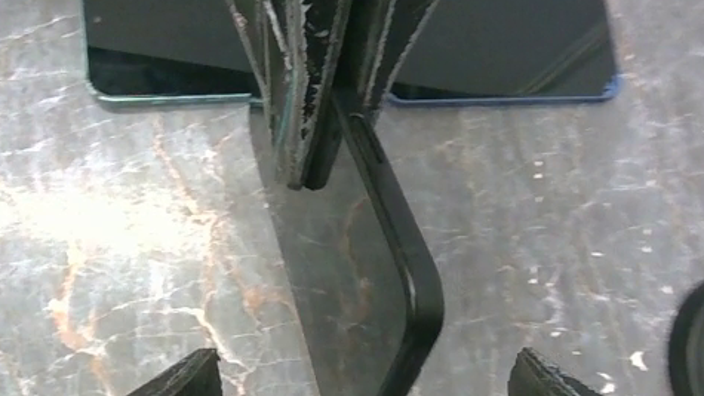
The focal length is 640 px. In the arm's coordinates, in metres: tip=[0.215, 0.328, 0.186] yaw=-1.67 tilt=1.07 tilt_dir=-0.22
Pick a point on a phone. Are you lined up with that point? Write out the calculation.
Phone: pixel (363, 278)
Going straight down, the gripper lands at: (365, 360)
Offset right in the image ≈ -0.002 m
Offset up in the image ≈ 0.018 m
Image right, in the arm's axes = (cos(yaw), sin(yaw)) = (cos(-1.67), sin(-1.67)) = (-0.099, -0.995)
Image up, in the arm's axes = (-sin(yaw), cos(yaw)) = (0.995, -0.099)
Move = offset right × image right + offset up × image up = -0.002 × (-0.099, -0.995) + 0.018 × (0.995, -0.099) = (0.018, 0.000) m
New position = tip + move = (0.215, 0.328) + (0.018, 0.000) = (0.233, 0.328) m
Length of the move = √(0.018² + 0.000²) = 0.018 m
Lined up (within 0.02 m)? 0.018 < 0.02, so yes
